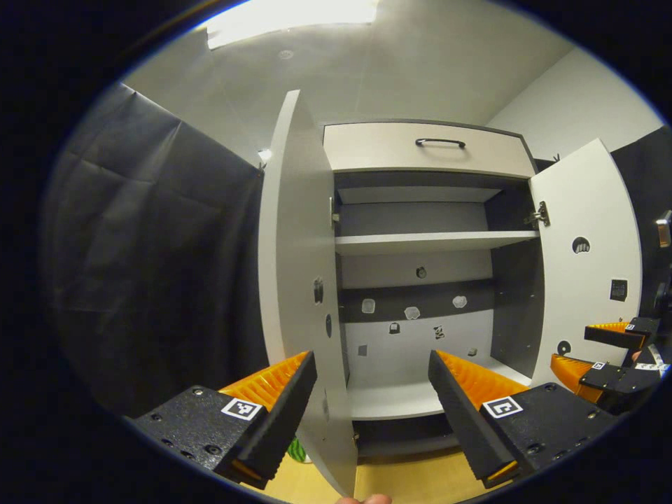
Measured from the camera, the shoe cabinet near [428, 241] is 384 millimeters away.
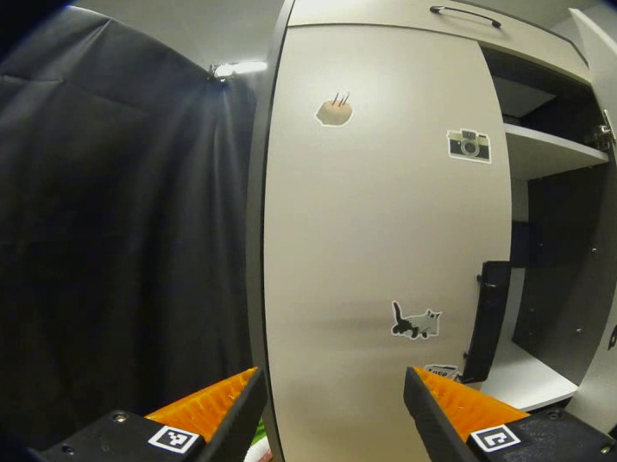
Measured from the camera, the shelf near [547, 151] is 278 millimeters away.
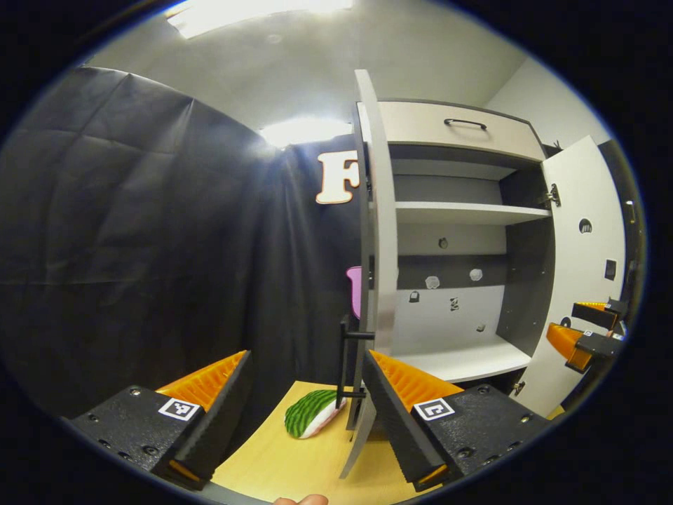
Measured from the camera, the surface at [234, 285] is 741 millimeters away.
